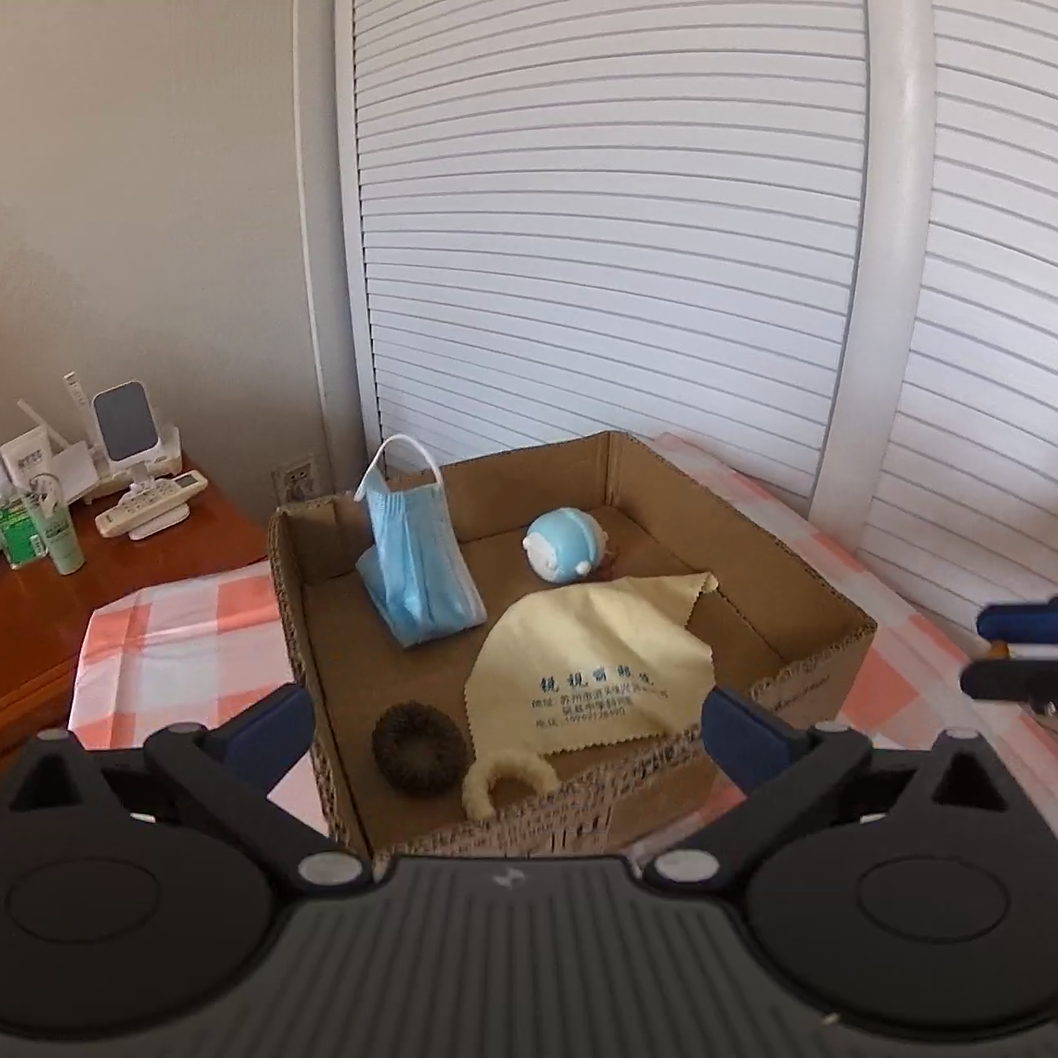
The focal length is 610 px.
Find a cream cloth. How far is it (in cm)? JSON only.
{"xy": [576, 666], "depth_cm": 30.7}
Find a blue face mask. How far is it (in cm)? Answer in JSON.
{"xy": [422, 589], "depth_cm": 31.9}
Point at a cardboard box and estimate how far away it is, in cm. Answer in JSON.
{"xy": [789, 640], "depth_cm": 31.0}
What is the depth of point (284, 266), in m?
0.815
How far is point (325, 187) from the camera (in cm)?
77.8
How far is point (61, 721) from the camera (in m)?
0.417
